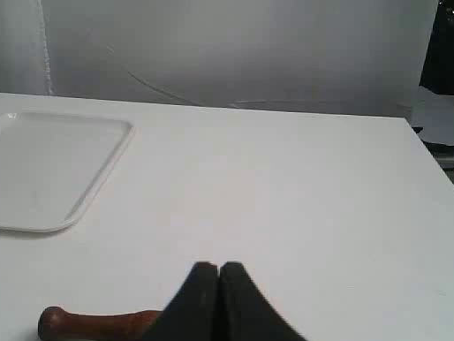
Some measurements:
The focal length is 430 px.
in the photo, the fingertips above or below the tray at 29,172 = Below
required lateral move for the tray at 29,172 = Left
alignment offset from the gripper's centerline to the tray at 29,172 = 0.209 m to the left / 0.080 m down
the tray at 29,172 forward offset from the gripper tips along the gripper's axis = 0.388 m
